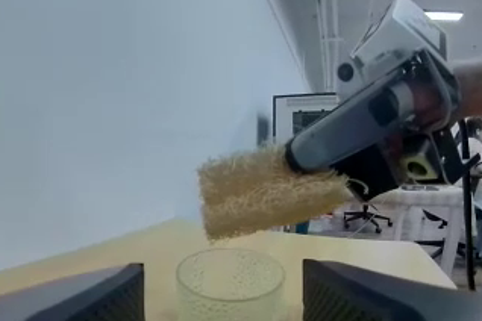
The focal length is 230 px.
The width across the tan sponge at pixel <253, 193> works out to 5.0 cm.
From one end to the other, the tan sponge at pixel <253, 193> is roughly 8.5 cm.
